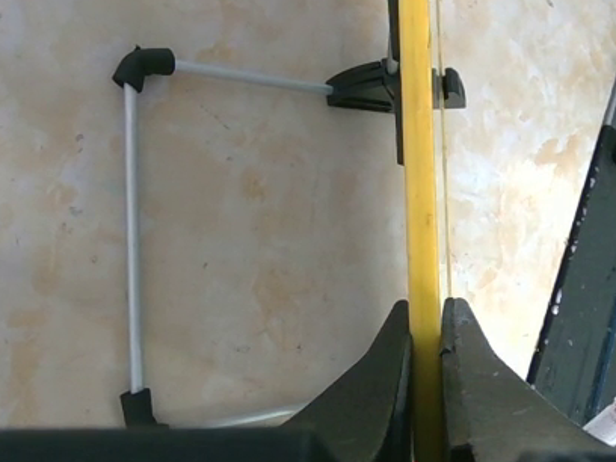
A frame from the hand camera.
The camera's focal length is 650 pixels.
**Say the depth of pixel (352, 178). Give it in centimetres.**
About 33.2 centimetres.

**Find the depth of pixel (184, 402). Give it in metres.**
Its depth is about 0.280 metres.

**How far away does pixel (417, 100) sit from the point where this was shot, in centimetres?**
11.9 centimetres.

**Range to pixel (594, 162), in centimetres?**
I'd estimate 44.1 centimetres.

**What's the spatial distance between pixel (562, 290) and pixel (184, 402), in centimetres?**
Roughly 25.1 centimetres.

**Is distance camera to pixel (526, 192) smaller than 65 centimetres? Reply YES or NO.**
YES

